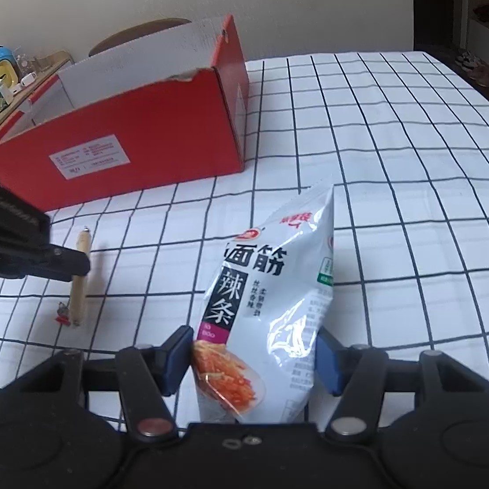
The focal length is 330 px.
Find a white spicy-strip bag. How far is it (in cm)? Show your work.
Position in the image: (269, 296)
Endpoints: (209, 289), (324, 315)
Apparent size = sqrt((324 - 209)^2 + (315 - 289)^2) = 118 px
Actual size ≈ 5.0 cm
Depth = focal length * actual size / apparent size = 330 * 5.0 / 118 = 14.0 cm
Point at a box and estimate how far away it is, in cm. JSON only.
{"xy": [153, 111], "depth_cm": 23.4}
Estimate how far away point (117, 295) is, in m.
0.237
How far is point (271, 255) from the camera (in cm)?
13.8
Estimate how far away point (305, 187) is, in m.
0.267
